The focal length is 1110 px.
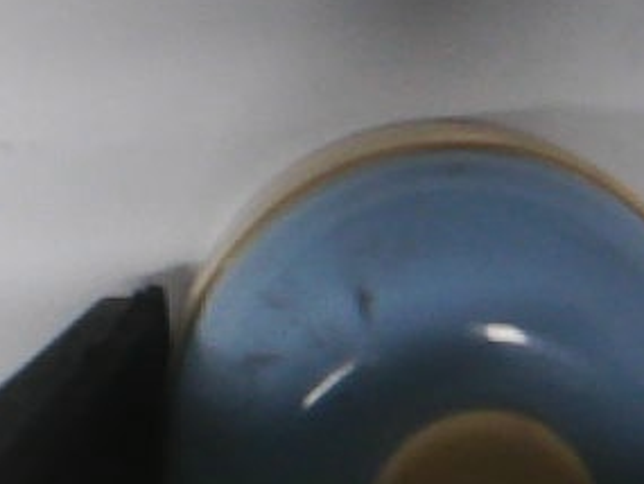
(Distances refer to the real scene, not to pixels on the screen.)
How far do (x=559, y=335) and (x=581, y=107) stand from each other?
1.71 inches

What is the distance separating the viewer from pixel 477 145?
11.5 cm

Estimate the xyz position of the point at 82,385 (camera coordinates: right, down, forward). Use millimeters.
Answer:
(-20, 12, 101)

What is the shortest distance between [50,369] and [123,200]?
35 mm

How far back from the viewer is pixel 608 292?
100 mm

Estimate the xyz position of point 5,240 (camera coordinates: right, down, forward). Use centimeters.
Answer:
(-3.6, 0.0, 13.6)

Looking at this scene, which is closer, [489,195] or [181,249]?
[489,195]

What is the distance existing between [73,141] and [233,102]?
0.019 m

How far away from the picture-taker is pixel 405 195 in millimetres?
105

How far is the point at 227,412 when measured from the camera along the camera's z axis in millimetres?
103

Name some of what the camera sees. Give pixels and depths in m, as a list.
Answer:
- bell (453,392): 0.097 m

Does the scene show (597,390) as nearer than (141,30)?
Yes

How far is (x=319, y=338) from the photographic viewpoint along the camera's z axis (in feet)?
0.327

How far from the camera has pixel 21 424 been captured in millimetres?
93

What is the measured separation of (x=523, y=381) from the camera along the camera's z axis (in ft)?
0.317

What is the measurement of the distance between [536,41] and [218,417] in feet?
0.195

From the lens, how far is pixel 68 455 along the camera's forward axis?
9.5cm
